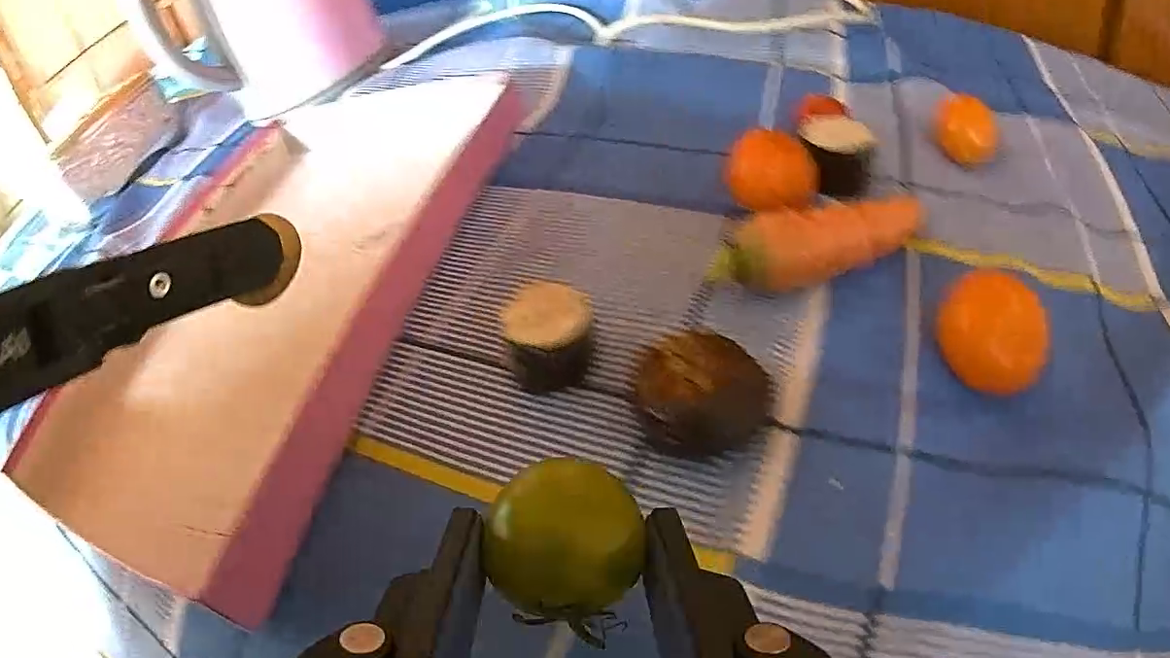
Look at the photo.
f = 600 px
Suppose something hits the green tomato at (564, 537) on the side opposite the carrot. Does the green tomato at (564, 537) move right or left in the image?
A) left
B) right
B)
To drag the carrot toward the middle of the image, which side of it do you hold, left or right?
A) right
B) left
B)
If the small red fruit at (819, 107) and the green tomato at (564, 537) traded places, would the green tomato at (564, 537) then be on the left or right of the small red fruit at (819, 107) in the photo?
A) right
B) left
A)
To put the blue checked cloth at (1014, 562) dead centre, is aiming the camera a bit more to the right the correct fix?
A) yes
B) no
A)
